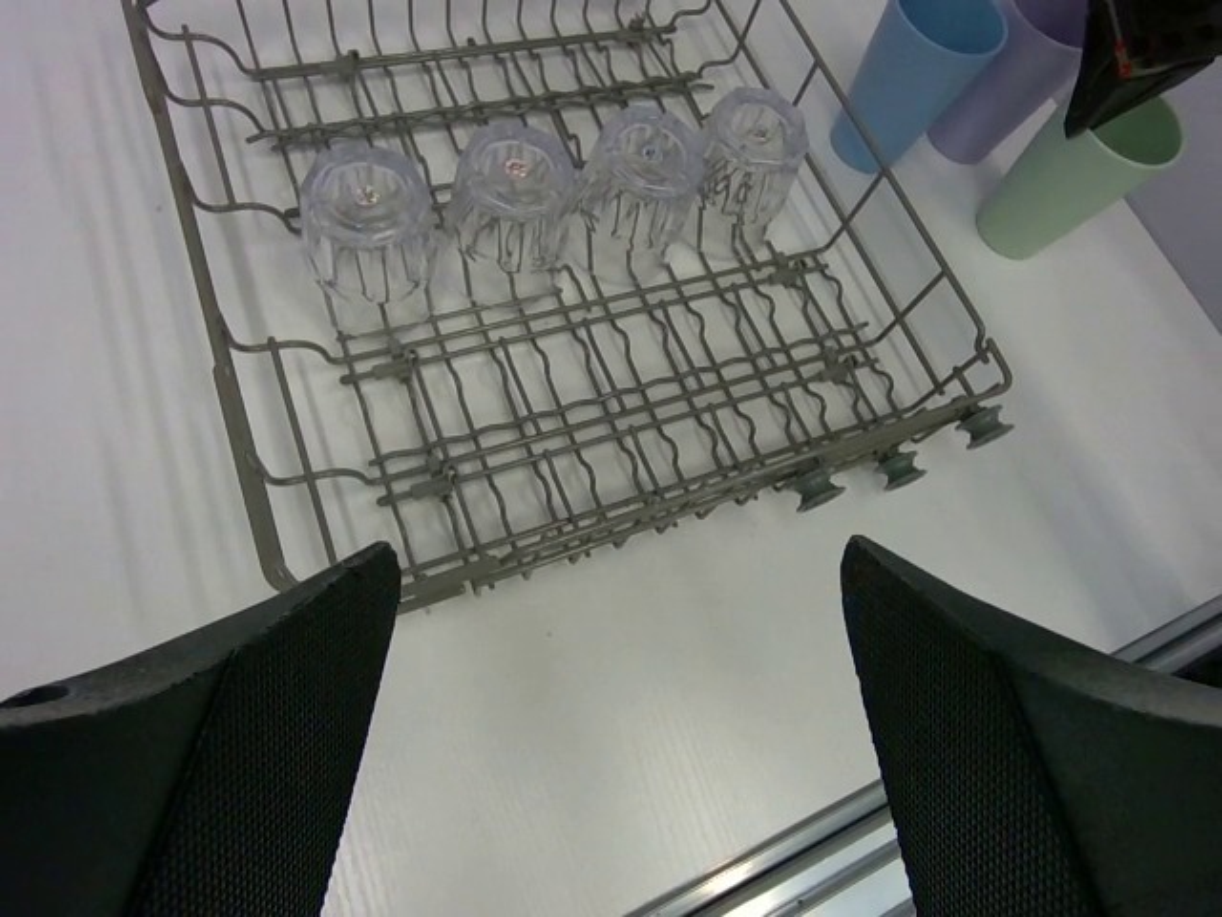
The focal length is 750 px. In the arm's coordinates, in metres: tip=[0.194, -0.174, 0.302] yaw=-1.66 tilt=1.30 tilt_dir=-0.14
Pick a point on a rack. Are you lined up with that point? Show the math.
Rack: pixel (503, 440)
Where the gripper would land if lowered straight down: (506, 706)
Offset right in the image ≈ -0.013 m
Offset up in the image ≈ 0.157 m
Image right, in the arm's axes = (cos(yaw), sin(yaw)) = (cos(-1.66), sin(-1.66)) = (-0.089, -0.996)
Image up, in the arm's axes = (-sin(yaw), cos(yaw)) = (0.996, -0.089)
Move = offset right × image right + offset up × image up = -0.013 × (-0.089, -0.996) + 0.157 × (0.996, -0.089) = (0.158, -0.001) m
Goal = tip + move = (0.194, -0.174) + (0.158, -0.001) = (0.352, -0.175) m
Distance to move = √(0.158² + (-0.001)²) = 0.158 m
Lined up (within 0.02 m)? 0.158 ≥ 0.02, so no
